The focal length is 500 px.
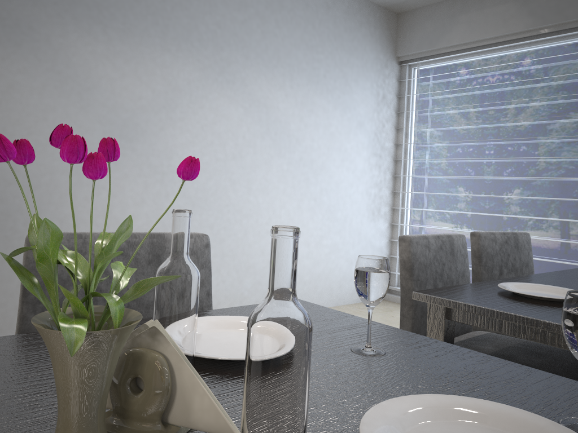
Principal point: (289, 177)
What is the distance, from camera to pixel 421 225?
4.26 metres

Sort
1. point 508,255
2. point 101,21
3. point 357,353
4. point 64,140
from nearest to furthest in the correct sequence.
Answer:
point 64,140, point 357,353, point 508,255, point 101,21

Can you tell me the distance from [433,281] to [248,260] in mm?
2024

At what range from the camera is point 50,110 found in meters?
2.52

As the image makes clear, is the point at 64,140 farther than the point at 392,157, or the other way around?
the point at 392,157

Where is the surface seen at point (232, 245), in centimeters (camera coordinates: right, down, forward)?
(-37, 45, 327)

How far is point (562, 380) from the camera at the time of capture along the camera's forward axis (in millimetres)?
660

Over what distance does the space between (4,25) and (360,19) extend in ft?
8.63

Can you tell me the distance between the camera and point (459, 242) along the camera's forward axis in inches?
64.3

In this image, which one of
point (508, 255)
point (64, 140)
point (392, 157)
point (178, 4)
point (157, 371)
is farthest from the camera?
point (392, 157)

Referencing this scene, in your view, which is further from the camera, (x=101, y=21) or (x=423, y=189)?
(x=423, y=189)

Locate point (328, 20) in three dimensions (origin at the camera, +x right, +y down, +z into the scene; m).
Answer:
(0.31, -1.21, 3.83)

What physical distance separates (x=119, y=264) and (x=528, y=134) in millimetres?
3709

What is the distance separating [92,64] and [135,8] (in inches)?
16.5

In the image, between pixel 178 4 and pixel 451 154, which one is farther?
pixel 451 154

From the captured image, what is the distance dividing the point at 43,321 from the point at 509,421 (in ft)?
1.49

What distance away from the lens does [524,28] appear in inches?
139

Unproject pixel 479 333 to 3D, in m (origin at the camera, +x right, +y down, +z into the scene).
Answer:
(0.60, 0.49, 1.57)

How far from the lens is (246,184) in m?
3.34

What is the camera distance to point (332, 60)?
3856mm

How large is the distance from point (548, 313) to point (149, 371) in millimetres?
947

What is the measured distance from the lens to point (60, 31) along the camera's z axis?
2548 millimetres

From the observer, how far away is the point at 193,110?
3.06 metres
